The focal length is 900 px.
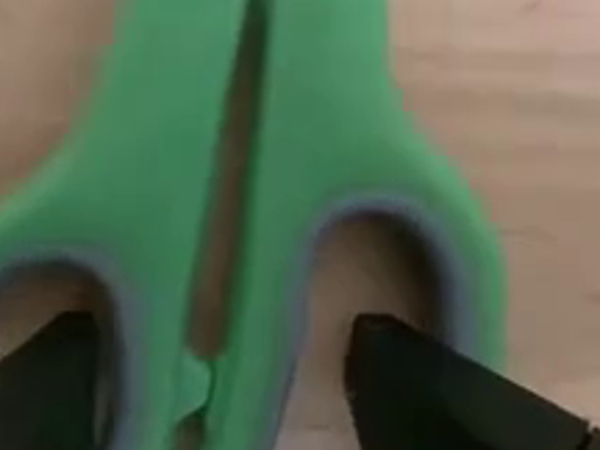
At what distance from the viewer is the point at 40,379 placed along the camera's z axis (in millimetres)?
83

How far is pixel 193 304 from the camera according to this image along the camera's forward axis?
0.338ft

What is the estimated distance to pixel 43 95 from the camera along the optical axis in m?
0.10

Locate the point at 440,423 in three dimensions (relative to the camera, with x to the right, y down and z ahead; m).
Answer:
(0.012, 0.018, 0.087)

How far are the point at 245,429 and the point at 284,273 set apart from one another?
0.060 ft

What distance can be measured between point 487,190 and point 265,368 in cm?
3.4

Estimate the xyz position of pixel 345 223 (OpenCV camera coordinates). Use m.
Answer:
(0.005, 0.000, 0.109)

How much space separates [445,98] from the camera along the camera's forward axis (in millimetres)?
108

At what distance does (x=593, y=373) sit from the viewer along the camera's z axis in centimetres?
12.0

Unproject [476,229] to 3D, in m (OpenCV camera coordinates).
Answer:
(0.020, 0.000, 0.109)

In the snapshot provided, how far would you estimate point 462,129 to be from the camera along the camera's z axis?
11.0cm

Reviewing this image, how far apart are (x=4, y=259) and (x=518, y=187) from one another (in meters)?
0.06

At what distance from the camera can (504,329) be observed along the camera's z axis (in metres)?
0.11

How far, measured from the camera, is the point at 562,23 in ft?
0.36

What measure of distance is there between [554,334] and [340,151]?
0.123ft

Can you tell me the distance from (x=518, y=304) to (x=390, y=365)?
2.6 centimetres

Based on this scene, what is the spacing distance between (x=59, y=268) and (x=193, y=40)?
0.03 m

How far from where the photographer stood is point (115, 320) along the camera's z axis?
0.327 feet
